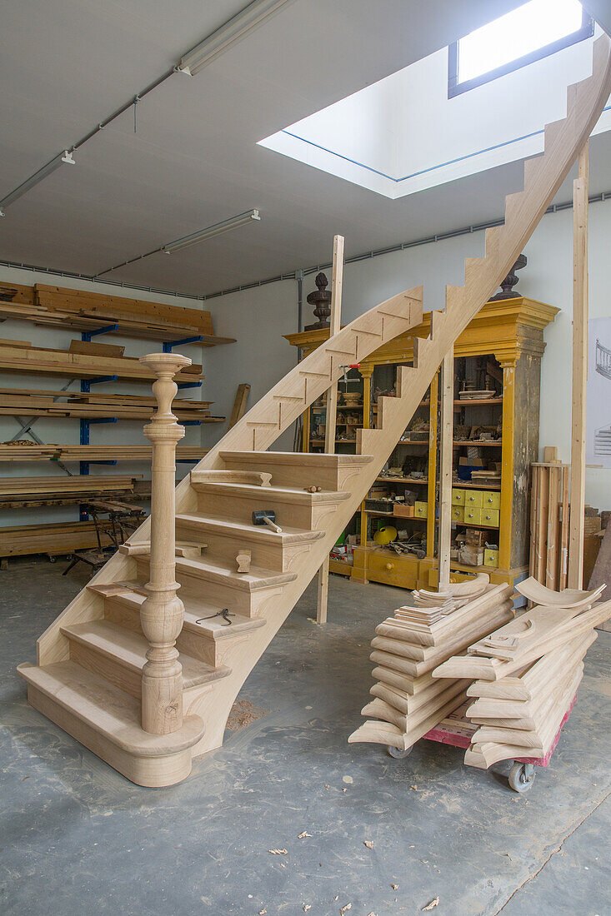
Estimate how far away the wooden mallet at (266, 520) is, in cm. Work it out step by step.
Edge pixels: (251, 517), (281, 528)
Real size ~ 16.9 cm
Size in the image = sqrt((281 - 251)**2 + (528 - 517)**2) = 32 px
Focal length ~ 590 px
Depth = focal length * real size / size in the image = 590 * 16.9 / 32 = 311.6 cm
